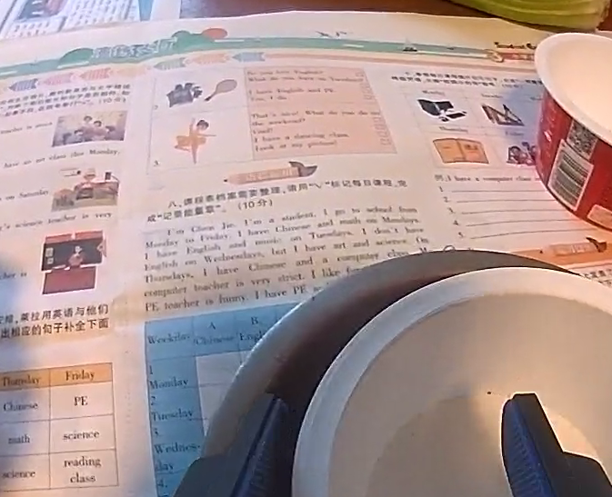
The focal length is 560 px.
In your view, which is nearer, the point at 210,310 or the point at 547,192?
the point at 210,310

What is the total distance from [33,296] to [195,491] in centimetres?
12.6

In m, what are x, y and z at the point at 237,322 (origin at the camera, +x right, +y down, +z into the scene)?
(-0.023, 0.024, 0.184)

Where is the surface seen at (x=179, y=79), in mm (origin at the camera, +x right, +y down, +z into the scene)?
(-64, -82, 264)

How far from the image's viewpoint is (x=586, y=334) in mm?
131

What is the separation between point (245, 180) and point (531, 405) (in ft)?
0.48

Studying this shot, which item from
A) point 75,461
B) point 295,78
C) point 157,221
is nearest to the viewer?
point 75,461

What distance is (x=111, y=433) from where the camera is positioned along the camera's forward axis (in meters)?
0.16

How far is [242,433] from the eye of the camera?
0.350 feet

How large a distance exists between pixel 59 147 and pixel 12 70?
82mm

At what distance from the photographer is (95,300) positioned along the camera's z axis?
186 mm

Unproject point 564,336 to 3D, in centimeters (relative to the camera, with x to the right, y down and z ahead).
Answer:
(6.7, 2.3, 13.4)

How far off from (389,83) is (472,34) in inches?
3.55

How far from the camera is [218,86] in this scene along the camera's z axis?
0.26 meters

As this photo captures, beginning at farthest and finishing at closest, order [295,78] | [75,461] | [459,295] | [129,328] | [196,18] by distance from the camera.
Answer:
[196,18] → [295,78] → [129,328] → [75,461] → [459,295]

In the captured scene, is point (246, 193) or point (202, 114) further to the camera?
point (202, 114)

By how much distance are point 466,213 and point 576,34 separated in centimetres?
11.0

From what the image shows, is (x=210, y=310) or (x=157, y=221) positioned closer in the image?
(x=210, y=310)

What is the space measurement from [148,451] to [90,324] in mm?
49

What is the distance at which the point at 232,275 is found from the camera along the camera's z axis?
19.5cm

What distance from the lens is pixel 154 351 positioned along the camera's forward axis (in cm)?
17.5

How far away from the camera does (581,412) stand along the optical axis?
0.14 metres

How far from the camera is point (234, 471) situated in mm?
95
